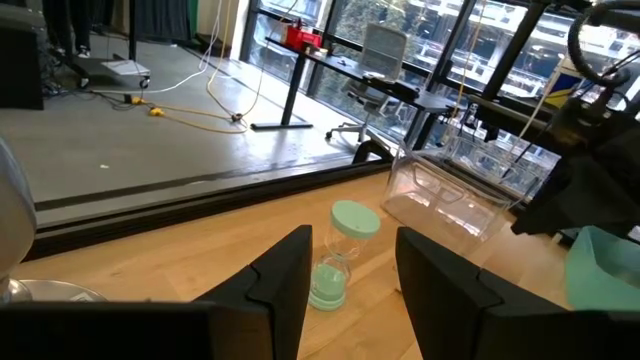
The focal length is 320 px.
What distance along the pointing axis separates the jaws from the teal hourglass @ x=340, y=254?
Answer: That'd be 5.9 in.
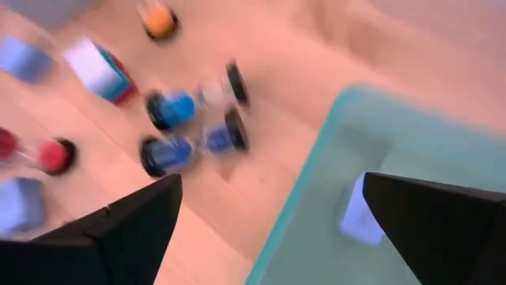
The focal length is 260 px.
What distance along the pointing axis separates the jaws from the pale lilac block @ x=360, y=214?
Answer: That'd be 2.3 in.
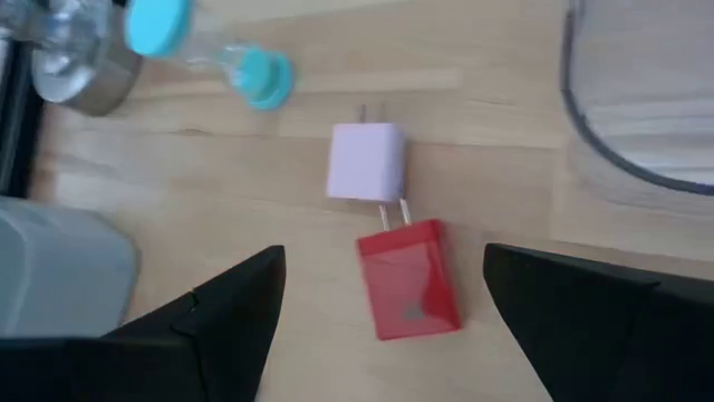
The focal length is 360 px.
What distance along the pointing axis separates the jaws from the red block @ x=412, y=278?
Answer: That'd be 2.3 in.
